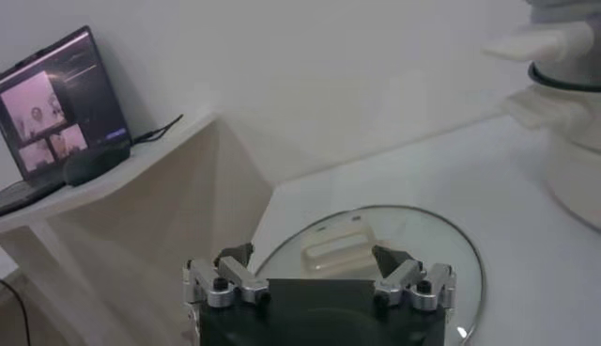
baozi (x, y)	Not in view.
mouse visible	Yes.
distance camera to the laptop	672 mm.
